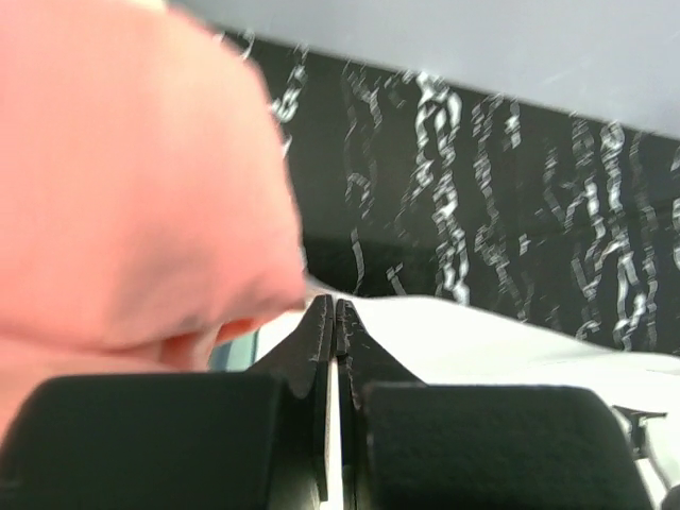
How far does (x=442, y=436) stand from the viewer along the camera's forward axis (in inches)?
1.24

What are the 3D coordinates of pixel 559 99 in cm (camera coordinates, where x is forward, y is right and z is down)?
(36.9, 19.6, -14.4)

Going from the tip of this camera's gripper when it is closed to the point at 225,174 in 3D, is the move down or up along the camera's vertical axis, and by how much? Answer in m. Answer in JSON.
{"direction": "up", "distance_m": 0.046}

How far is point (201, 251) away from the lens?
0.125m

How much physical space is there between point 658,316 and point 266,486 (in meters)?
0.504

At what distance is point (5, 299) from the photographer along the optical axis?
0.100 m

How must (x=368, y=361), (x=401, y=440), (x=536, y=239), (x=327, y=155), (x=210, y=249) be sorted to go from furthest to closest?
(x=536, y=239) → (x=327, y=155) → (x=210, y=249) → (x=368, y=361) → (x=401, y=440)

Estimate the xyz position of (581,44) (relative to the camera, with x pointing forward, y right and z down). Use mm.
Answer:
(289, 170, -152)

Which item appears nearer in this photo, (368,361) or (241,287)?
(368,361)

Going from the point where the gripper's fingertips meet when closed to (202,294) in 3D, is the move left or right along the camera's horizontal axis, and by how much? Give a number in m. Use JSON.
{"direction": "left", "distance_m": 0.040}

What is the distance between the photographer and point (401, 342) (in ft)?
0.969

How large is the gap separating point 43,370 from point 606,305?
43.2cm

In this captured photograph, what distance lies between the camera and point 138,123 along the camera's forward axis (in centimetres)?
11.6

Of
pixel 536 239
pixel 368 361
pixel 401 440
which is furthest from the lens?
pixel 536 239

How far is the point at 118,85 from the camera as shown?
115 mm

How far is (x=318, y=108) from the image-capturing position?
291mm

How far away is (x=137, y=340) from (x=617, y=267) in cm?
43.3

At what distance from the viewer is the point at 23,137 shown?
0.104m

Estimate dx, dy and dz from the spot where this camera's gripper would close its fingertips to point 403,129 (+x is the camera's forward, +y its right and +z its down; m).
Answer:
(0.169, 0.049, -0.119)

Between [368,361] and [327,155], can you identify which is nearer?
[368,361]

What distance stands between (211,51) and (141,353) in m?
0.095

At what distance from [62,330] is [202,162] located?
0.195ft

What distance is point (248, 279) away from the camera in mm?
134

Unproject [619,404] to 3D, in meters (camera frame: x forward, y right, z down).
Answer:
(0.380, 0.258, 0.135)

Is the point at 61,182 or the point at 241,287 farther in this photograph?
the point at 241,287

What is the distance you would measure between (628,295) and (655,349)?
0.206 ft

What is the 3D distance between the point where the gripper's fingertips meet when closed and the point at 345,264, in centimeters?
13.9
